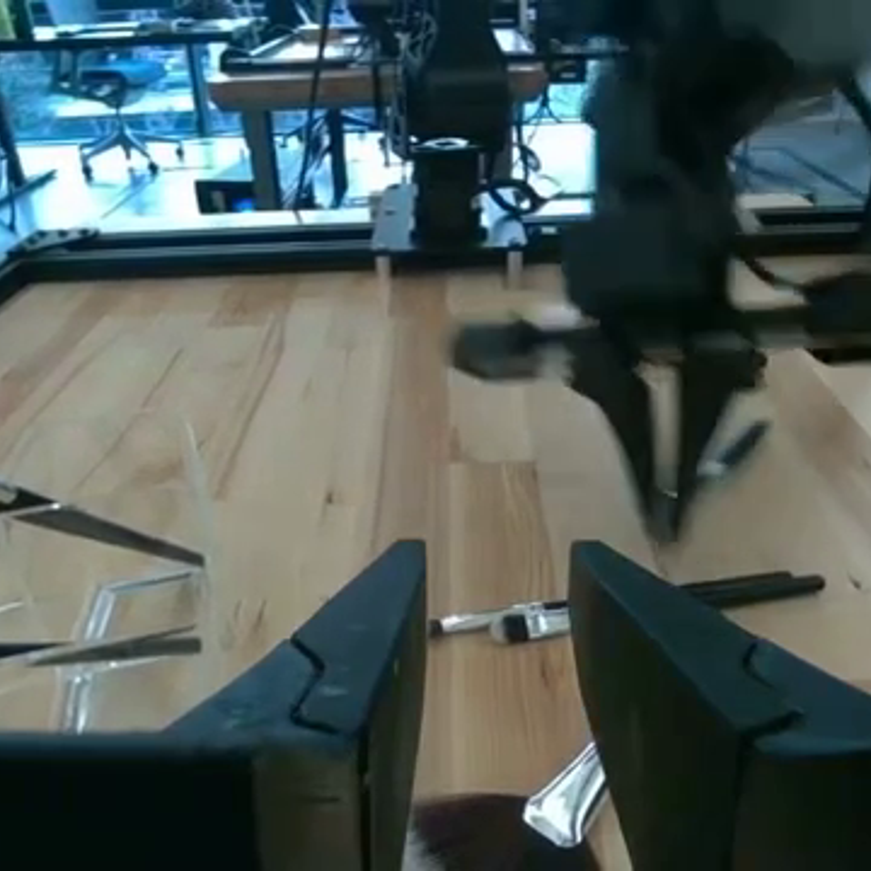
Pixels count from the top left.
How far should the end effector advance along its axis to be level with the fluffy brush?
8.2 cm.
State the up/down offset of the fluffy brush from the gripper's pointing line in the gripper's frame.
13.4 cm down.
